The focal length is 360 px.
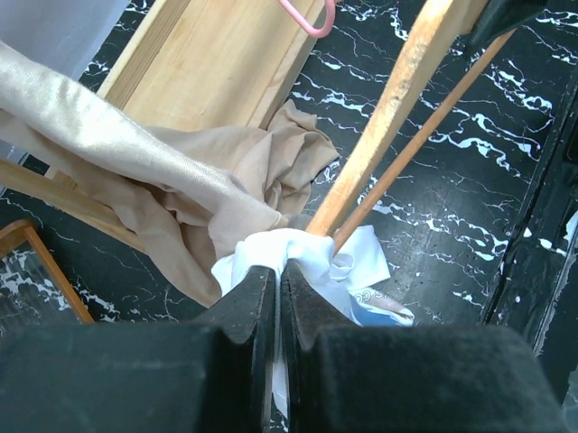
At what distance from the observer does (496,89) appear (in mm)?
539

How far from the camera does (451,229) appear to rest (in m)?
0.498

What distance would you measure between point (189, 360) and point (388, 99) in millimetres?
169

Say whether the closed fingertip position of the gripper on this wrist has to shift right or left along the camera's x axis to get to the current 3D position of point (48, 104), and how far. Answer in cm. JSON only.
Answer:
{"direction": "left", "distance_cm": 8.3}

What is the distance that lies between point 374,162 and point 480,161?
0.414 meters

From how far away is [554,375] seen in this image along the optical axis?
455mm

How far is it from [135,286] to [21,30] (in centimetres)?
38.4

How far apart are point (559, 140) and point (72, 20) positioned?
2.487 feet

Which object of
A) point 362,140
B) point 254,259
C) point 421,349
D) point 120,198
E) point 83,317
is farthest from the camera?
point 83,317

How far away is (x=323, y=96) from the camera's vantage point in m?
0.547

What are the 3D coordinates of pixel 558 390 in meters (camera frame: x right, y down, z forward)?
(0.356, 0.221, 0.452)

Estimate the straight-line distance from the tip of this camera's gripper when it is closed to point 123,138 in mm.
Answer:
79

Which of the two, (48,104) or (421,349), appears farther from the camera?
(48,104)

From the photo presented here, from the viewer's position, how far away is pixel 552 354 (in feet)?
1.508

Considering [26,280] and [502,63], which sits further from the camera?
[502,63]

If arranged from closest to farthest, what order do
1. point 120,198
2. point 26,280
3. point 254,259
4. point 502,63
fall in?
point 254,259 < point 120,198 < point 26,280 < point 502,63

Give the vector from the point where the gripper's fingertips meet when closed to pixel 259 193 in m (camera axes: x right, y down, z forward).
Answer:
(-0.024, -0.047, 0.251)

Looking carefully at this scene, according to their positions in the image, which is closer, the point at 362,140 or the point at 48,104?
the point at 48,104

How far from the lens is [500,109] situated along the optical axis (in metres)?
0.533

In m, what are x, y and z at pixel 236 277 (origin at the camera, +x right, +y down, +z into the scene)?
(-0.017, 0.022, 0.131)

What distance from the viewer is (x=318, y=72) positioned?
555mm

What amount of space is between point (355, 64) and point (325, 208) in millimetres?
447

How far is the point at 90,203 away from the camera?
362mm

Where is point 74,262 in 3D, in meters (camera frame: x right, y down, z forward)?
(-0.300, 0.062, 0.507)

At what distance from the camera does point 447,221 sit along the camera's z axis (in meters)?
0.501

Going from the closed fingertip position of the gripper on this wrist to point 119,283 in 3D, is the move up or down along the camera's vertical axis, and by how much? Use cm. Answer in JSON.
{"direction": "down", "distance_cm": 7.3}

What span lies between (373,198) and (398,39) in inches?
16.61
